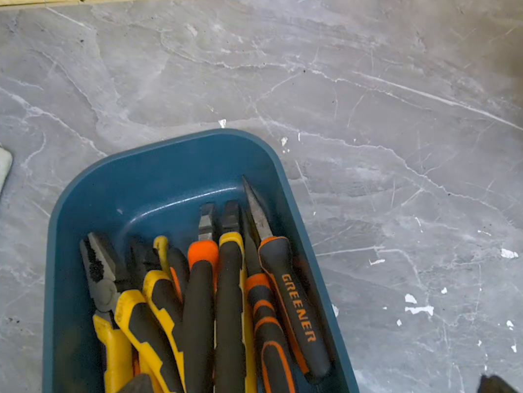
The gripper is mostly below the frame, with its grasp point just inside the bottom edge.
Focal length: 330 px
| gripper tip distance to the boxed pliers at (231, 320) | 4.2 inches |
